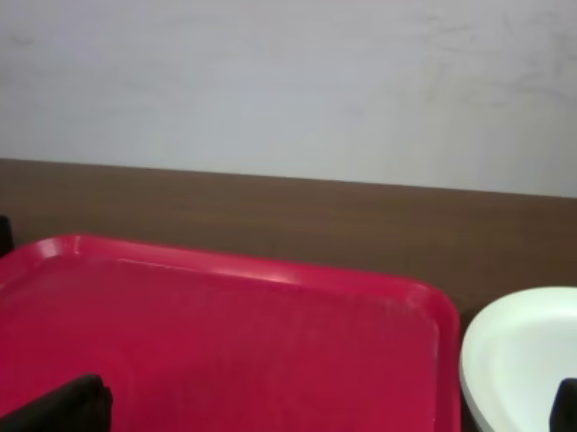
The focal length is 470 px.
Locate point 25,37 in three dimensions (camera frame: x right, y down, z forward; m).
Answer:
(-0.352, -0.239, 0.660)

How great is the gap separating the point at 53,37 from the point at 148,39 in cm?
13.7

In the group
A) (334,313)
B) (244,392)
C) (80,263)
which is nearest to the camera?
(244,392)

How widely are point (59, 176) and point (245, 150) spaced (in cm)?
26.5

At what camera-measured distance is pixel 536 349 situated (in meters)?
0.323

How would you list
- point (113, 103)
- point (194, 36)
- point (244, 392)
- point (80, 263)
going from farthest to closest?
point (113, 103)
point (194, 36)
point (80, 263)
point (244, 392)

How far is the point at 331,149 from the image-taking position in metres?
0.617

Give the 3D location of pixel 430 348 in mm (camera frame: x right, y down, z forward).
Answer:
(107, 100, 338)

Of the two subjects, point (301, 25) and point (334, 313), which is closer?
point (334, 313)

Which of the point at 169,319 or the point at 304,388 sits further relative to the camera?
the point at 169,319

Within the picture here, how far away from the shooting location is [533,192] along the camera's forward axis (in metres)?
0.574

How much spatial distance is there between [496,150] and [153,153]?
46.9cm

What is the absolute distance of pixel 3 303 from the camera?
16.17 inches

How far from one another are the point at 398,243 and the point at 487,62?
24.1cm

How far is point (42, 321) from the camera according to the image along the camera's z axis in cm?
38.8

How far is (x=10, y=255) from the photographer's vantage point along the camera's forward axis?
0.447 m

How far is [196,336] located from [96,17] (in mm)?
466

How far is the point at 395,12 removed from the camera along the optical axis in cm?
52.6

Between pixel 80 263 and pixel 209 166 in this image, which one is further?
pixel 209 166

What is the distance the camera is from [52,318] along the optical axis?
392 millimetres

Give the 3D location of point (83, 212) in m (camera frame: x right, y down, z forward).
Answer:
(-0.241, -0.004, 0.571)

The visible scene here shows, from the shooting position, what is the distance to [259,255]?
46.9 centimetres

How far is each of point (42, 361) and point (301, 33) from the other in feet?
1.428
